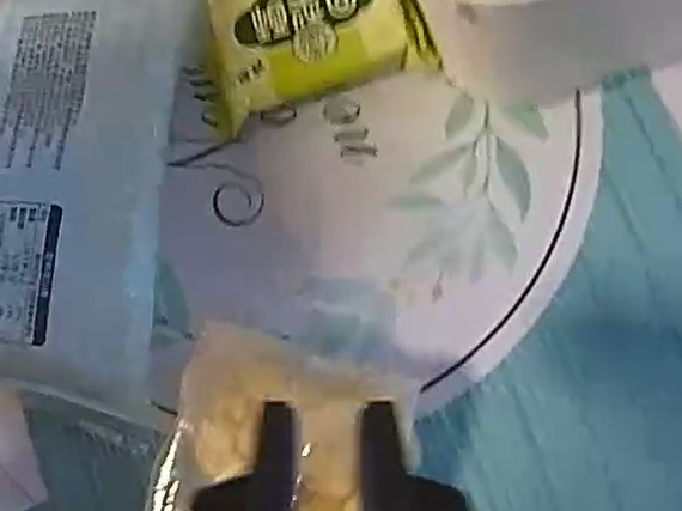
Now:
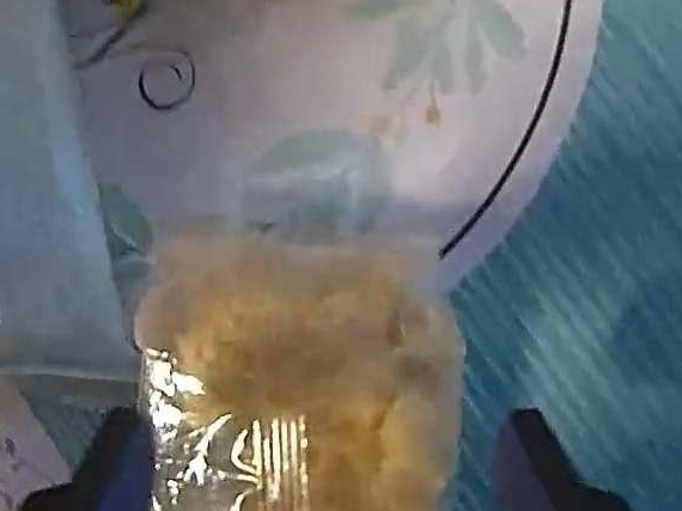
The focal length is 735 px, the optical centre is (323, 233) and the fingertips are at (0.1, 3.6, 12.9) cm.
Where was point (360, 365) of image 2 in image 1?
[344, 455]
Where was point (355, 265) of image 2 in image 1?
[356, 382]
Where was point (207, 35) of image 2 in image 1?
[282, 178]
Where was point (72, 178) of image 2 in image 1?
[142, 252]
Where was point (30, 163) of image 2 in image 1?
[112, 227]
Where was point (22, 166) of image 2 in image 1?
[104, 228]
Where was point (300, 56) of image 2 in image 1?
[350, 219]
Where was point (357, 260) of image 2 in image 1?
[357, 379]
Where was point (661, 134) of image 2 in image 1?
[594, 350]
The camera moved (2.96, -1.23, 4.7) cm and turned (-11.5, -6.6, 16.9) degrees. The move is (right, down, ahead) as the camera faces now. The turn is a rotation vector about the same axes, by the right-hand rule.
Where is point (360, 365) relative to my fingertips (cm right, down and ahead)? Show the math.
Same point in image 1: (344, 455)
Lens distortion: small
Without the rotation = (344, 455) rotated by (11.5, 6.6, -16.9) degrees = (467, 278)
Shift in x = 467 - 360 = 107 px
Pixels from centre = 467 - 323 = 144 px
Depth = (focal length * move right - pixels from centre * move ahead) / shift = (735 * 2.96 - 144 * 4.7) / 107 = (2175.6 - 676.8) / 107 = 1498.8 / 107 = 14.0 cm
Right of the camera = (x - centre x) * depth / focal length = (360 - 323) * 14.0 / 735 = 0.7 cm
Down from the camera = (y - centre y) * depth / focal length = (365 - 233) * 14.0 / 735 = 2.5 cm
Offset = (right, down, depth) - fingertips = (0.7, 2.5, 14.0) - (0.1, 3.6, 12.9) = (0.6, -1.1, 1.1) cm
Between the fingers? maybe
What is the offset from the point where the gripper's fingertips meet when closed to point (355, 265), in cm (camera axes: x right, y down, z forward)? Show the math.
Same point in image 1: (356, 382)
Lens distortion: small
Without the rotation = (356, 382) rotated by (11.5, 6.6, -16.9) degrees = (460, 207)
Shift in x = 460 - 355 = 105 px
Pixels from centre = 460 - 323 = 137 px
Depth = (focal length * move right - pixels from centre * move ahead) / shift = (735 * 2.96 - 137 * 4.7) / 105 = (2175.6 - 643.9) / 105 = 1531.7 / 105 = 14.6 cm
Right of the camera = (x - centre x) * depth / focal length = (355 - 323) * 14.6 / 735 = 0.6 cm
Down from the camera = (y - centre y) * depth / focal length = (265 - 233) * 14.6 / 735 = 0.6 cm
Offset = (right, down, depth) - fingertips = (0.6, 0.6, 14.6) - (0.1, 3.6, 12.9) = (0.5, -3.0, 1.7) cm
Between the fingers? no
